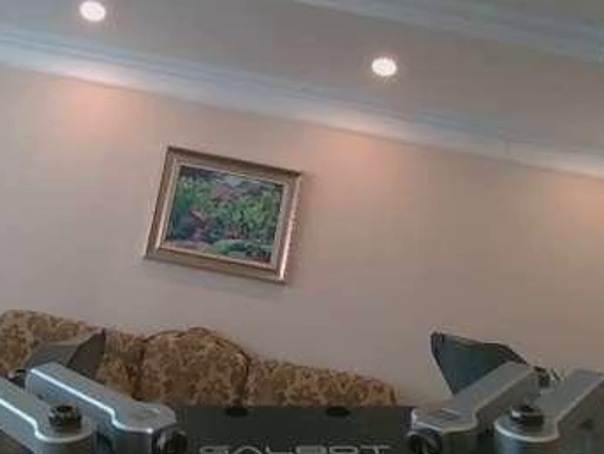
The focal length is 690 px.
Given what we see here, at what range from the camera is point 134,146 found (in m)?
3.714

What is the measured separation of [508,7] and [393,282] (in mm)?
1535

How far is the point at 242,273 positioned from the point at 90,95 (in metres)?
1.303

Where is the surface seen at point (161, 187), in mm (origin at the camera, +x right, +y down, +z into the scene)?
(-765, -216, 3679)

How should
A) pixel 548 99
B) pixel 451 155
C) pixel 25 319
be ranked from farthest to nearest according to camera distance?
pixel 451 155
pixel 548 99
pixel 25 319

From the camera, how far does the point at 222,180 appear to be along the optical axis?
3.735 m

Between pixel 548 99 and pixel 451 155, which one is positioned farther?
pixel 451 155

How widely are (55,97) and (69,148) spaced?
0.310m

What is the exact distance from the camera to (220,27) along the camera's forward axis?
3290mm

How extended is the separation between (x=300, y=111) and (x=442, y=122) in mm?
821

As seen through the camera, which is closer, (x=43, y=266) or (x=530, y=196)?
(x=43, y=266)

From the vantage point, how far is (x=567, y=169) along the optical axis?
4083 millimetres

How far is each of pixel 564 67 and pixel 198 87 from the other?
187.5cm

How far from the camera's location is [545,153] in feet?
13.361

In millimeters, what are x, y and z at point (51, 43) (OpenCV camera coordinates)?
(-1400, -1032, 3691)

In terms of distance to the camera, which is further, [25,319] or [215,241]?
[215,241]

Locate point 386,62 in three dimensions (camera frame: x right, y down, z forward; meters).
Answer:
(0.415, -0.820, 3.426)

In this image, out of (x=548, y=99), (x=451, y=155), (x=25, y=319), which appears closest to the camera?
(x=25, y=319)

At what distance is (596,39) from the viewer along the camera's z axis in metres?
3.102

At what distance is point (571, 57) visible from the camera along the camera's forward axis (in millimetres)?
3100

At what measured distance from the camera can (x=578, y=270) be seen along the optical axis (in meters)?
3.981

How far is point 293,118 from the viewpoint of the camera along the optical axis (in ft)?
12.753

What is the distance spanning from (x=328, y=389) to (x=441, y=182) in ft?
4.464
